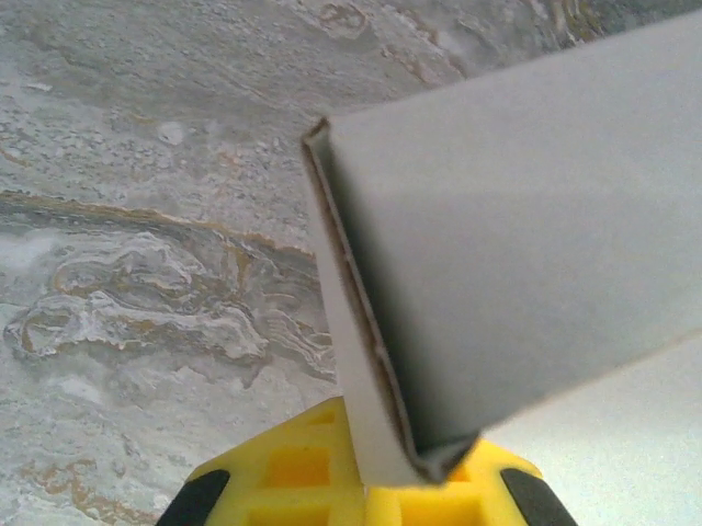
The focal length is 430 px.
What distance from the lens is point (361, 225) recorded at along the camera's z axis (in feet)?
0.180

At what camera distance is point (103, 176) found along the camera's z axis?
180mm

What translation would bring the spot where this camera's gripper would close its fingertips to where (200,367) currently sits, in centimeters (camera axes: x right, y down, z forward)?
(-7.0, 1.1, 9.7)

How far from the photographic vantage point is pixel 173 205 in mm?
186

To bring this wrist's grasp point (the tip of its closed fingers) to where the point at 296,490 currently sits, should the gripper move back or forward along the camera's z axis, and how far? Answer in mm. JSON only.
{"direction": "back", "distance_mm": 35}

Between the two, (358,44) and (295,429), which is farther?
(358,44)

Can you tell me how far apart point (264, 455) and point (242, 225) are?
5.43 inches

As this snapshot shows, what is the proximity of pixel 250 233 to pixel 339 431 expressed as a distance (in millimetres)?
133

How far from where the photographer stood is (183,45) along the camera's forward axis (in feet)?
0.608

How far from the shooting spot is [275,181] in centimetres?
19.4

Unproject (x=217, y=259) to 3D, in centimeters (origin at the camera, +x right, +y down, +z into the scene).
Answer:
(-6.1, -0.2, 19.0)

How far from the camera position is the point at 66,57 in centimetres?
17.6

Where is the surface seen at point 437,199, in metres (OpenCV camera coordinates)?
(0.010, -0.008, 0.056)

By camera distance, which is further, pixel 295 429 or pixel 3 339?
pixel 3 339

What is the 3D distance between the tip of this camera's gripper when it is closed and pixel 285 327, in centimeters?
10.9

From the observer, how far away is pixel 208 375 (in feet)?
0.625

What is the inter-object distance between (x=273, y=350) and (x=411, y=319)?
0.512 feet

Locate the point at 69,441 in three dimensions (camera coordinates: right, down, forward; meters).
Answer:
(-0.121, 0.075, 0.180)

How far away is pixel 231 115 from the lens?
0.190m

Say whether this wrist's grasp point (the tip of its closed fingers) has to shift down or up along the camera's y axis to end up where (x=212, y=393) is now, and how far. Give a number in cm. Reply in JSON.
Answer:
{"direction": "down", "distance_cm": 2.3}

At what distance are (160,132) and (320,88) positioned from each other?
0.241 feet

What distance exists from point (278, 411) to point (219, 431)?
0.088 ft

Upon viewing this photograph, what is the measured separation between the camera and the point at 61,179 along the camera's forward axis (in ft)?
0.581

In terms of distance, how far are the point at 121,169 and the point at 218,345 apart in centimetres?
8.6
